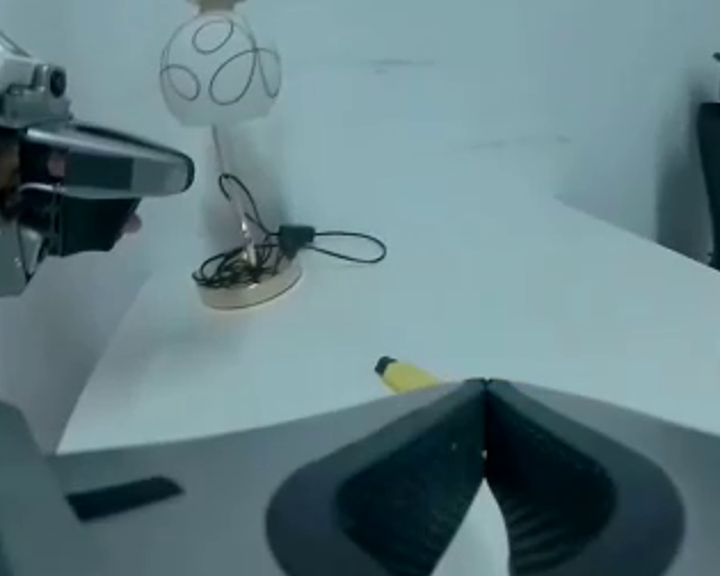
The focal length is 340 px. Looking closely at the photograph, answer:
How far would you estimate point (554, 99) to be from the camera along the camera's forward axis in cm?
57.3

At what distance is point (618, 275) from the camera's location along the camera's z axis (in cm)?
39.6

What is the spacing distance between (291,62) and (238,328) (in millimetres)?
394

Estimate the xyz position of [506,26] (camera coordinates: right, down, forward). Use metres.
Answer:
(0.246, -0.492, 0.490)

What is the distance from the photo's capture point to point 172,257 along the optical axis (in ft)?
2.028

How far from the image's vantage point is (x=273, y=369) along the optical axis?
14.90 inches

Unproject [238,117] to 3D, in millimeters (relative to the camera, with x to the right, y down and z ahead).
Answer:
(-137, -171, 350)

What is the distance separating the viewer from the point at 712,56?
21.53 inches

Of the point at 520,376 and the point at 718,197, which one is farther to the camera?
the point at 718,197

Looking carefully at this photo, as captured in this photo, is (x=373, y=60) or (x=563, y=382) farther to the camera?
(x=373, y=60)

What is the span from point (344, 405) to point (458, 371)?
0.358ft

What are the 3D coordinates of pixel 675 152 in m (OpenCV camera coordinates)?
(0.936, -0.387, 0.695)

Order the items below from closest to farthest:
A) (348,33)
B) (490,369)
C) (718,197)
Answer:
(490,369) → (348,33) → (718,197)

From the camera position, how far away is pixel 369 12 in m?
0.463

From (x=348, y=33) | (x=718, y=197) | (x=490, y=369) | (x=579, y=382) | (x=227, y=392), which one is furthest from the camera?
(x=718, y=197)

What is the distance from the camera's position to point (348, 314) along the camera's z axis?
44.1 cm

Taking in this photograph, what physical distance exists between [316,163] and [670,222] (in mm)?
1123

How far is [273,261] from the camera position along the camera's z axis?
521mm

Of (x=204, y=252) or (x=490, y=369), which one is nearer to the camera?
(x=490, y=369)

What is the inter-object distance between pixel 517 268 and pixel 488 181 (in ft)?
0.856

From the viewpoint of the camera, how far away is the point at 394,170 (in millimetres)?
600

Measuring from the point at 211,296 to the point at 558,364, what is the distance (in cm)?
43.4

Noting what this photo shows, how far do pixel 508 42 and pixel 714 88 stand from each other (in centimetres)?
89.2
